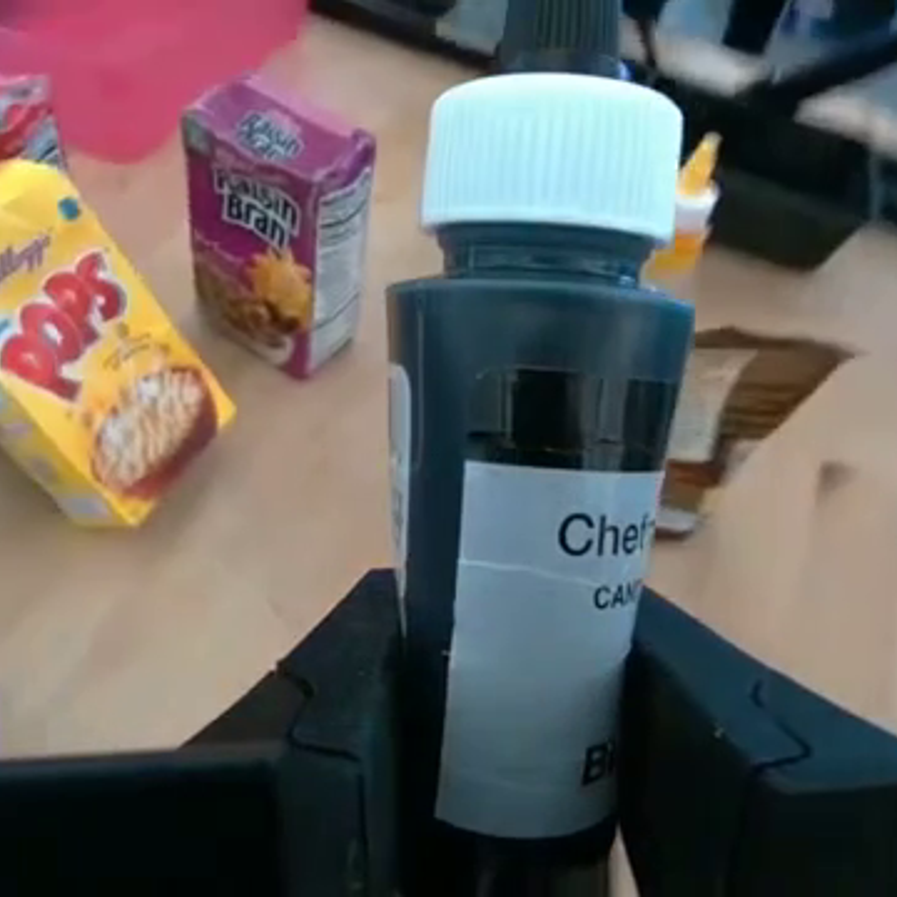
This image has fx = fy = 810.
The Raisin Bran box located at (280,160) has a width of 81 mm.
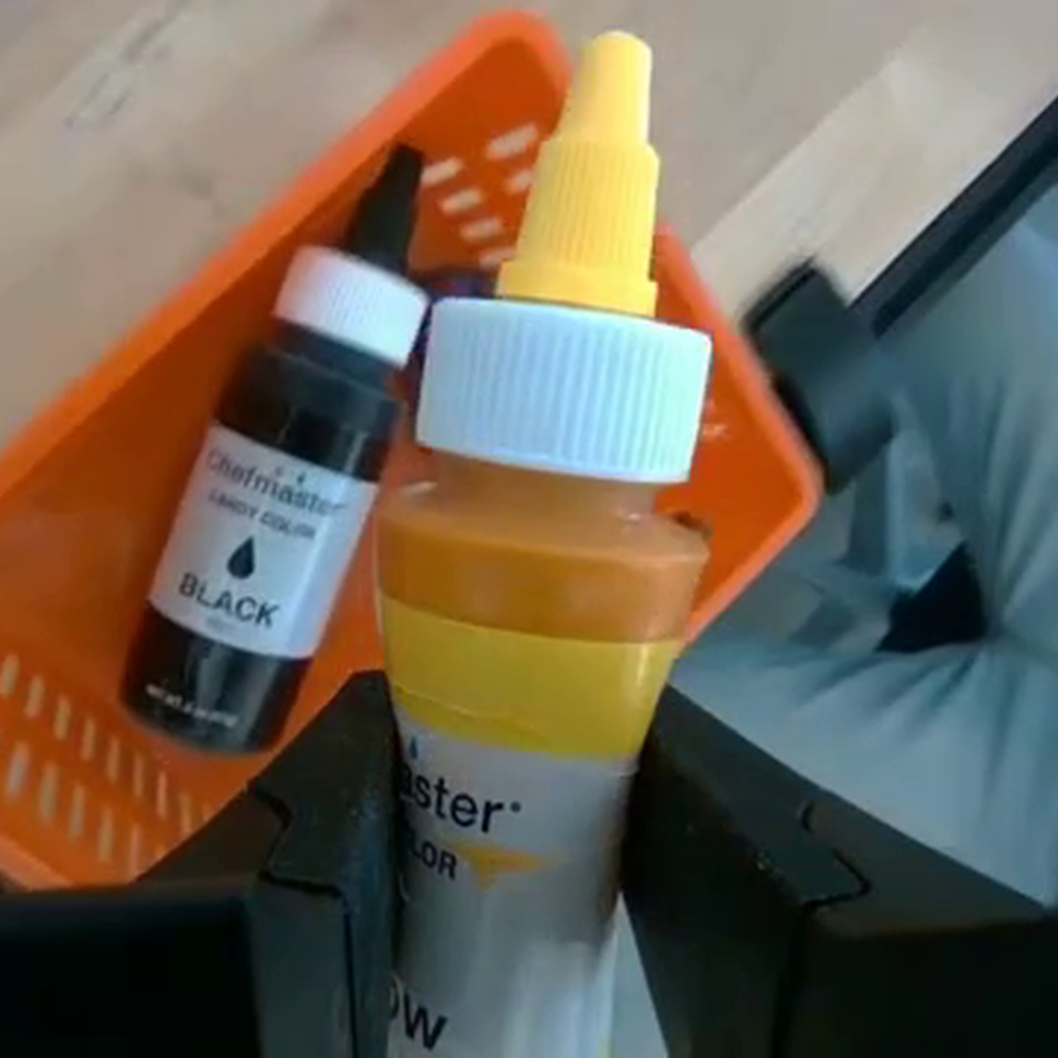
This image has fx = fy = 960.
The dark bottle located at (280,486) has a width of 32 mm.
